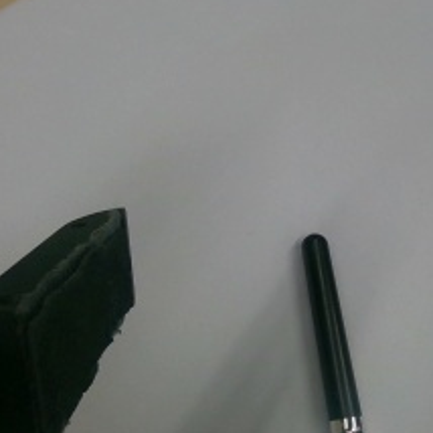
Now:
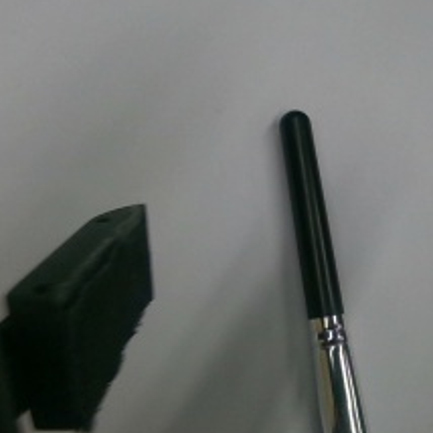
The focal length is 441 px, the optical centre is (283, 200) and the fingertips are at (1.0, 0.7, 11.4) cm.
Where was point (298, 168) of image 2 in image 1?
[318, 283]
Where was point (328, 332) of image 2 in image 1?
out of view
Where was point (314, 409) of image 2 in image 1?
out of view
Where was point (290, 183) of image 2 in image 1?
[311, 295]
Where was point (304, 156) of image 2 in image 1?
[323, 272]
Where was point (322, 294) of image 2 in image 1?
[342, 396]
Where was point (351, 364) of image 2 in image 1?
out of view
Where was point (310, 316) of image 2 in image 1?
[331, 416]
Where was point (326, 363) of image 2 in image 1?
out of view
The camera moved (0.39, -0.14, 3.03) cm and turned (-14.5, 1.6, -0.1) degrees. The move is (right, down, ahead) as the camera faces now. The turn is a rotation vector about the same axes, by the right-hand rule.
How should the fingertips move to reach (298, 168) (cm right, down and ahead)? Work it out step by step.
Same point in image 1: (318, 283)
Lens distortion: small
With the camera's turn undone = (318, 283) rotated by (14.5, -1.6, 0.1) degrees = (305, 170)
Parallax in x = 305 - 298 = 7 px, too small to triangulate
Estimated depth: about 15.8 cm
Right of the camera = (x - centre x) * depth / focal length = (298 - 283) * 15.8 / 441 = 0.5 cm
Down from the camera = (y - centre y) * depth / focal length = (168 - 200) * 15.8 / 441 = -1.1 cm
From the fingertips = (right, down, depth) - fingertips = (0.5, -1.1, 15.8) - (1.0, 0.7, 11.4) = (-0.5, -1.8, 4.4) cm
Would closing now pinch that exact spot? no
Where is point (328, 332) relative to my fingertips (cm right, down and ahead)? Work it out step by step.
Same point in image 1: out of view, so can't triangulate
Estimated depth: about 14.2 cm
Right of the camera = (x - centre x) * depth / focal length = (328 - 283) * 14.2 / 441 = 1.4 cm
Down from the camera = (y - centre y) * depth / focal length = (332 - 200) * 14.2 / 441 = 4.3 cm
From the fingertips = (right, down, depth) - fingertips = (1.4, 4.3, 14.2) - (1.0, 0.7, 11.4) = (0.4, 3.6, 2.8) cm
Would closing now pinch that exact spot? no
